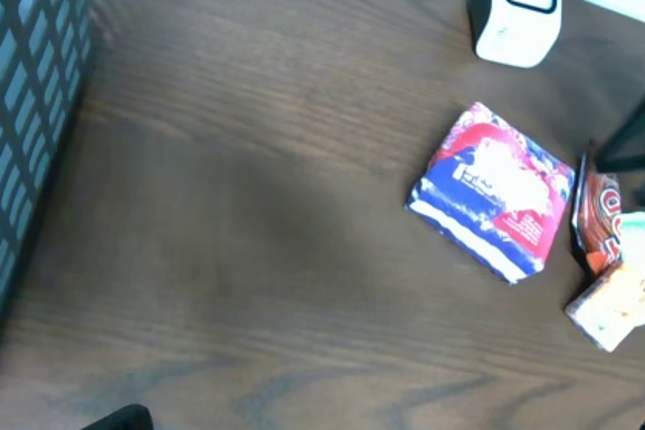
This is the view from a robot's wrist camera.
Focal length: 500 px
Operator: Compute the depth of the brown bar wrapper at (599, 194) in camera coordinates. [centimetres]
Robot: The depth is 52.2 centimetres.
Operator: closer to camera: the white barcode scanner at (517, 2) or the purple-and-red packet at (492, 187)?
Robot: Should be the purple-and-red packet.
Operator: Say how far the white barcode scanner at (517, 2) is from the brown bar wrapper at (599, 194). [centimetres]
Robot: I get 22.2 centimetres.
